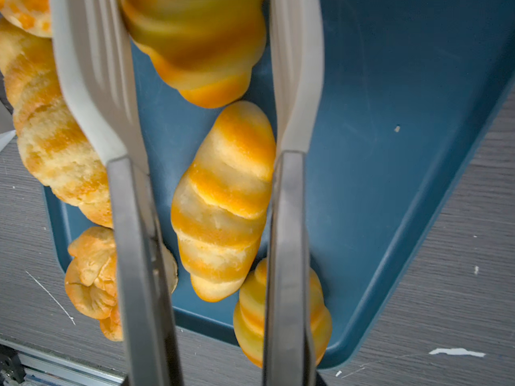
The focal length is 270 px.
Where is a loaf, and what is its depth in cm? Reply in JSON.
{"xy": [221, 199], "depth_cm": 15.0}
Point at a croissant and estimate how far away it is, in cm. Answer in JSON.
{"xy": [60, 157], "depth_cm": 15.3}
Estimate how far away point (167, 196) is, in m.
0.200
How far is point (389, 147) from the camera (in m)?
0.151
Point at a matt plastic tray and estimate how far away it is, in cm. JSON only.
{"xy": [435, 25], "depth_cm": 12.5}
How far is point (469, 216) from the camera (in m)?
0.160
